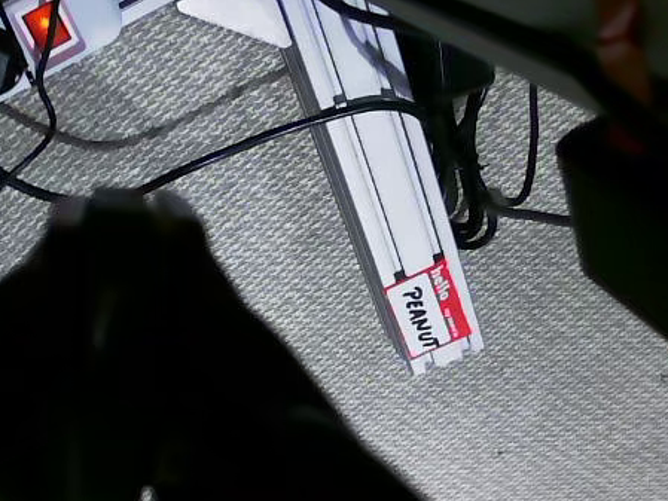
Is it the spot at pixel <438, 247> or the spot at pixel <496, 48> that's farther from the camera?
The spot at pixel <438, 247>

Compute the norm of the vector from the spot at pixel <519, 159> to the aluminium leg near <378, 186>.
~11.9 cm

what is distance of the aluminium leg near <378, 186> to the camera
~54.1 cm

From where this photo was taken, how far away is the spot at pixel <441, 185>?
~56.5 cm

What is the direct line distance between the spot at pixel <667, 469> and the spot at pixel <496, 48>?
~68.7 cm

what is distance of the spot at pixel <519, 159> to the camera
~61.0 cm

